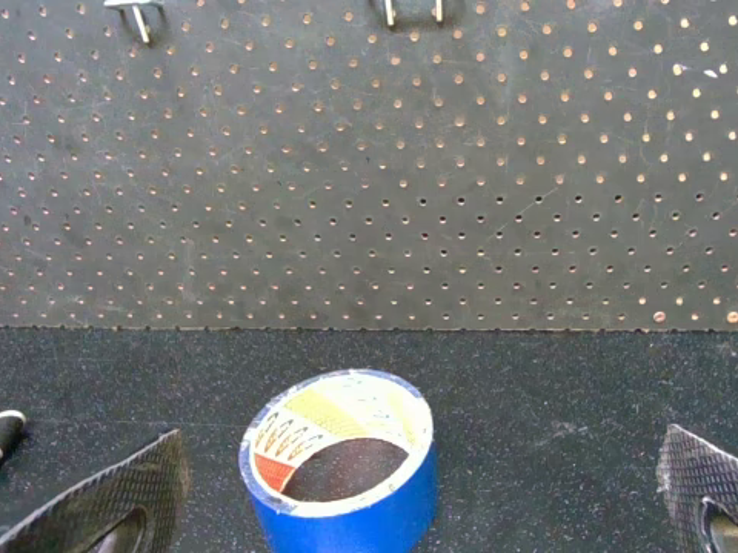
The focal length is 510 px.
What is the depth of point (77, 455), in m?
0.301
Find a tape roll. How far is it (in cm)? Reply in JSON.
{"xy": [337, 447], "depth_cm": 29.6}
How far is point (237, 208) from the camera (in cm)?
35.6
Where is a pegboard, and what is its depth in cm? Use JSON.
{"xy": [558, 163], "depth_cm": 31.8}
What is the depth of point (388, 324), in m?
0.388
